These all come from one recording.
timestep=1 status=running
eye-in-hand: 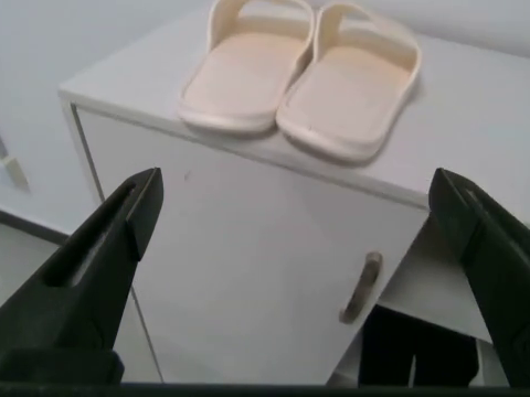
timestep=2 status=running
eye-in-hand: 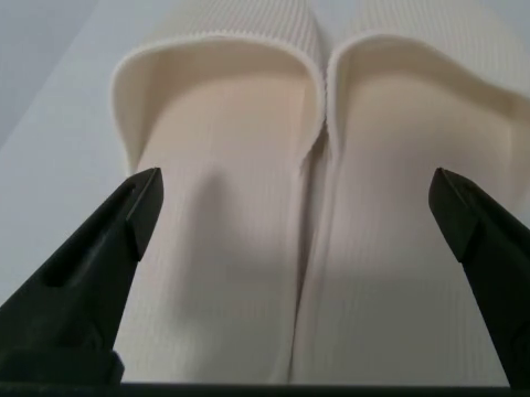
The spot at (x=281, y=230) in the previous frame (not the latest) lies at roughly 324 millimetres from the camera.
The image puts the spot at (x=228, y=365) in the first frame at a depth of 567 millimetres.
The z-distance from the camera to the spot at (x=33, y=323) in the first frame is 68 millimetres.
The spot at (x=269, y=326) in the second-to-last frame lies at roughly 439 millimetres from the camera.
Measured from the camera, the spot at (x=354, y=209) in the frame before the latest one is 284 millimetres away.
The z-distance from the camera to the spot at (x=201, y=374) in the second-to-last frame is 636 millimetres.
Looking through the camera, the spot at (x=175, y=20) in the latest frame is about 161 millimetres away.
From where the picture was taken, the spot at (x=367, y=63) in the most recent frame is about 165 millimetres away.
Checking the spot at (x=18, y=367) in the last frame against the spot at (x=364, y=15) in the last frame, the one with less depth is the spot at (x=18, y=367) in the last frame.
